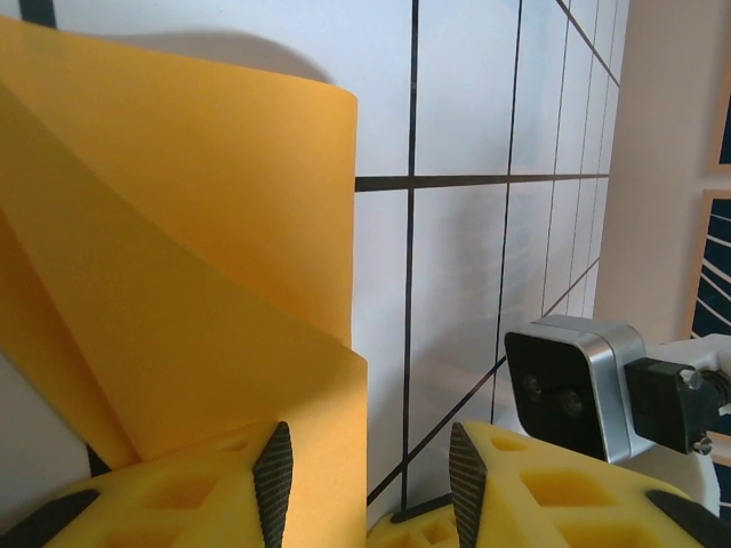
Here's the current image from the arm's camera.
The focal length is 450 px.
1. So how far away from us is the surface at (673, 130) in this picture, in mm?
550 mm
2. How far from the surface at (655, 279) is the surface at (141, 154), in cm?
67.2 cm
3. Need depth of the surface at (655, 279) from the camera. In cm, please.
59.2 cm
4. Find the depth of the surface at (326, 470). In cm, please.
11.0 cm
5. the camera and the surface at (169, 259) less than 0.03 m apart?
nope
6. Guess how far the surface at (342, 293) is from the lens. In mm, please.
114 mm
